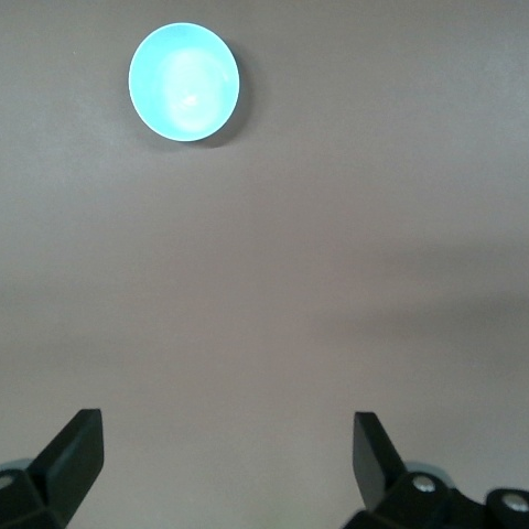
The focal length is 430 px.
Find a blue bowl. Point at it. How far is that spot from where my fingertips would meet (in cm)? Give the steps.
Where the fingertips would meet: pixel (232, 421), depth ≈ 16.4 cm
Blue bowl: pixel (183, 82), depth ≈ 48.6 cm
Forward = object depth - fingertip depth = 48.6 - 16.4 = 32.2 cm
Right of the fingertips ≈ -7.8 cm
Down from the fingertips ≈ -27.1 cm
Total distance = √(forward² + right² + down²) = √(32.2² + (-7.8)² + (-27.1)²) = 42.8 cm
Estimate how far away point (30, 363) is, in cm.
58.1
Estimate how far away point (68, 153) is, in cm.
51.8
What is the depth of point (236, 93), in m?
0.455
